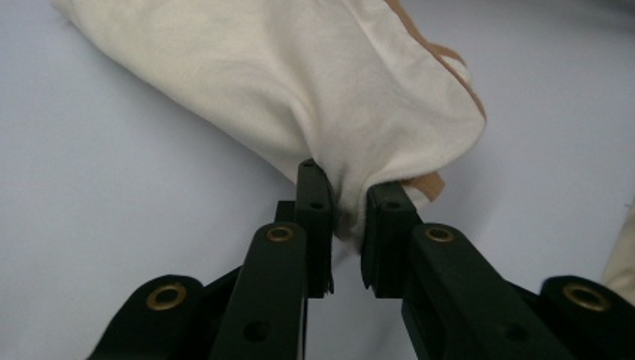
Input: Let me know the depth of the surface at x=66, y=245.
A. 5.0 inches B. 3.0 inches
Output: A
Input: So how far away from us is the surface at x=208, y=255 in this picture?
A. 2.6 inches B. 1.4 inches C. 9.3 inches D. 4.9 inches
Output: D
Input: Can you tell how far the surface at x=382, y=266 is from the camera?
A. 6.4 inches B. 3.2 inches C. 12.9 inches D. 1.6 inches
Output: B
